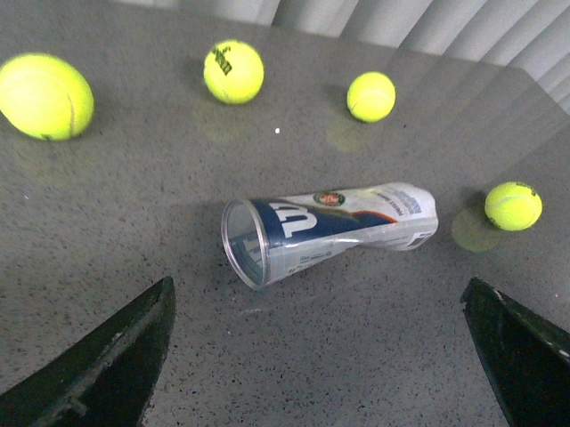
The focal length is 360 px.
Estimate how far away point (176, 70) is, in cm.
42.2
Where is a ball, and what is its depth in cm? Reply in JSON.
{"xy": [46, 97], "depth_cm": 26.7}
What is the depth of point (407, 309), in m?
0.358
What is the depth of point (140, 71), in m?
0.398
